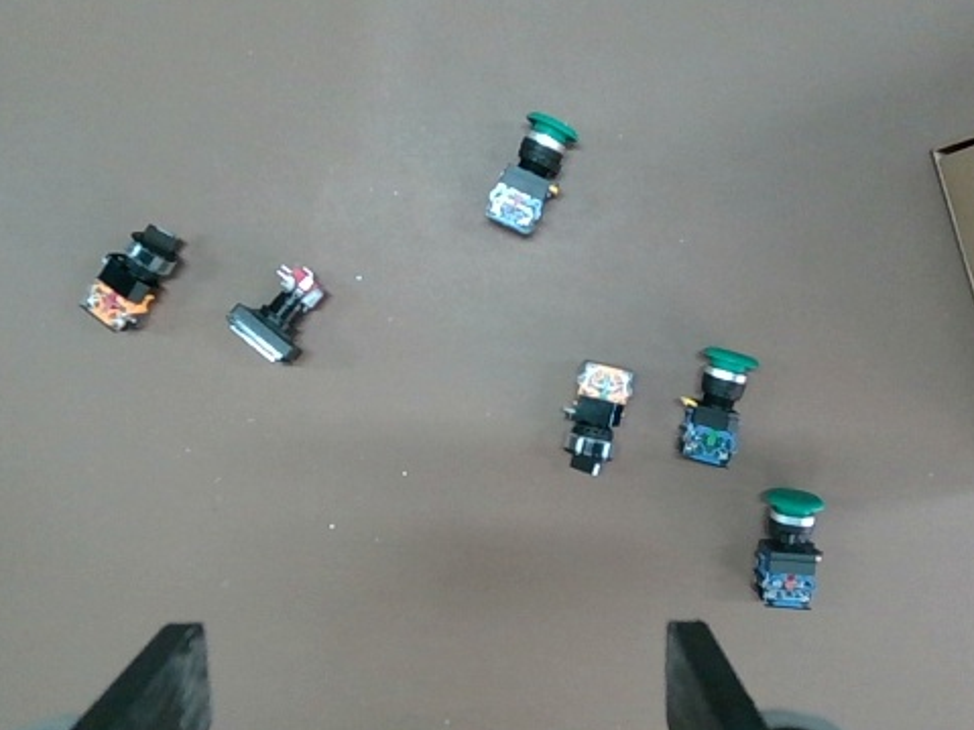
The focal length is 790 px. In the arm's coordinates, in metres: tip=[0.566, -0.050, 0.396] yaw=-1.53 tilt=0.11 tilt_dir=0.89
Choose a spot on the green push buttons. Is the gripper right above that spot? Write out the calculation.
Green push buttons: pixel (718, 409)
Spot straight below the gripper: (516, 423)
Offset right in the picture ≈ 0.139 m
Offset up in the picture ≈ 0.010 m
Picture right, in the arm's axes = (cos(yaw), sin(yaw)) = (cos(-1.53), sin(-1.53)) = (0.041, -0.999)
Picture up, in the arm's axes = (-sin(yaw), cos(yaw)) = (0.999, 0.041)
Move = offset right × picture right + offset up × picture up = 0.139 × (0.041, -0.999) + 0.010 × (0.999, 0.041) = (0.016, -0.138) m
New position = tip + move = (0.566, -0.050) + (0.016, -0.138) = (0.582, -0.188) m
Distance to move = √(0.016² + (-0.138)²) = 0.139 m
Lined up (within 0.02 m)? 0.139 ≥ 0.02, so no
